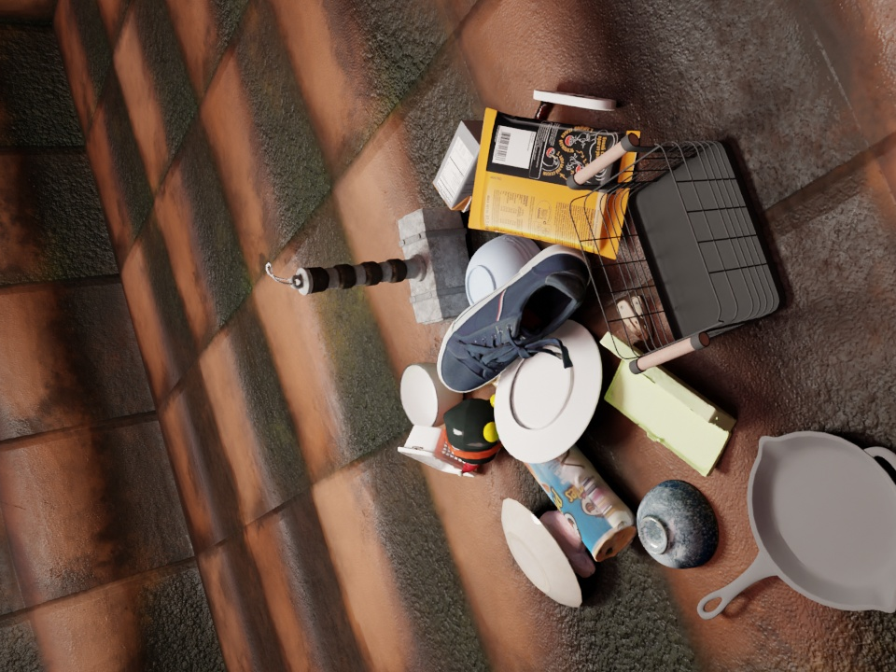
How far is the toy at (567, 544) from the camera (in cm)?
124.8
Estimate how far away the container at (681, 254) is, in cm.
96.7
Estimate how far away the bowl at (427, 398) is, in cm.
144.9
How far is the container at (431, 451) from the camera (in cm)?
140.6
